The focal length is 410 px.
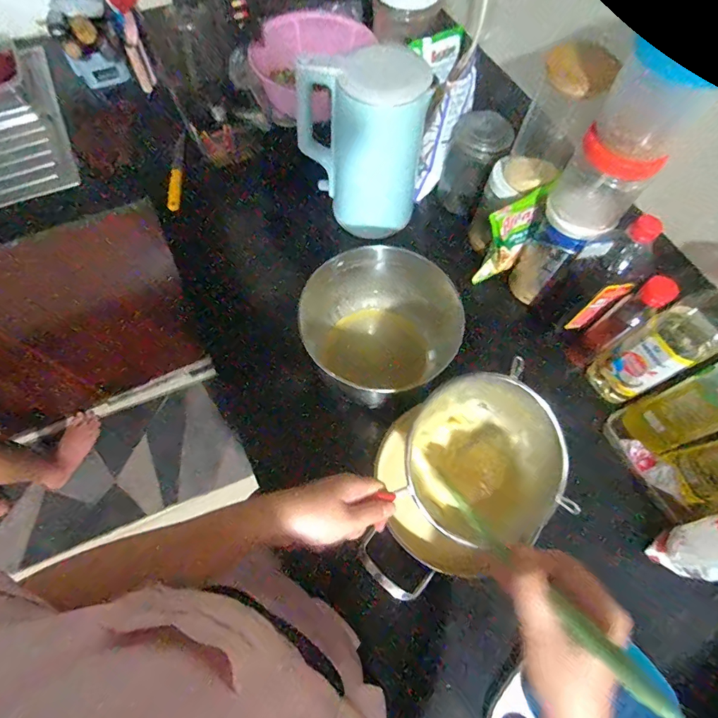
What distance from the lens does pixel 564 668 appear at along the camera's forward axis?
0.280 meters

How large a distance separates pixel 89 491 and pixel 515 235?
150.9cm

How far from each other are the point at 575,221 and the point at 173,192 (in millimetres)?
707

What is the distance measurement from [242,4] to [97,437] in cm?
131.7

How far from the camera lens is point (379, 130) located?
63.8 centimetres

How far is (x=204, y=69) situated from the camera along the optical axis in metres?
0.740

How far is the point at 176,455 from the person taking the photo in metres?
1.525

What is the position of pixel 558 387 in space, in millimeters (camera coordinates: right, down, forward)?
(321, 46, 655)

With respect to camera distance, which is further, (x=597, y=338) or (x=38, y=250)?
(x=38, y=250)

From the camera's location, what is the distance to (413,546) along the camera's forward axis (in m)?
0.490

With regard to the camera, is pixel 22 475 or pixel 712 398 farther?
pixel 22 475

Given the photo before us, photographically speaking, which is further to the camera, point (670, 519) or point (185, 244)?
point (185, 244)

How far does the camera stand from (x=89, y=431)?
136.4 cm

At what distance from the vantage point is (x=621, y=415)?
1.977ft

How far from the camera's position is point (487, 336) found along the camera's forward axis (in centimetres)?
75.2

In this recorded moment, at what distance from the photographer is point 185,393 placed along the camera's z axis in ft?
4.844

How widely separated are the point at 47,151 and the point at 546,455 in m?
1.127

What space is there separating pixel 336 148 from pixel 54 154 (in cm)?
66.2

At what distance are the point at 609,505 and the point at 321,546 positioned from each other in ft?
1.537

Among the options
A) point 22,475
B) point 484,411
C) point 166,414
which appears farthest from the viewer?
point 166,414

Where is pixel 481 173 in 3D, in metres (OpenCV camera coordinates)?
(0.211, -0.320, 0.703)

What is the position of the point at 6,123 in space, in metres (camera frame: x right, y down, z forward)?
(-0.759, -0.509, 0.881)

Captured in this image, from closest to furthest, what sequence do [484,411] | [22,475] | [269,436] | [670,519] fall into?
[484,411] → [670,519] → [269,436] → [22,475]
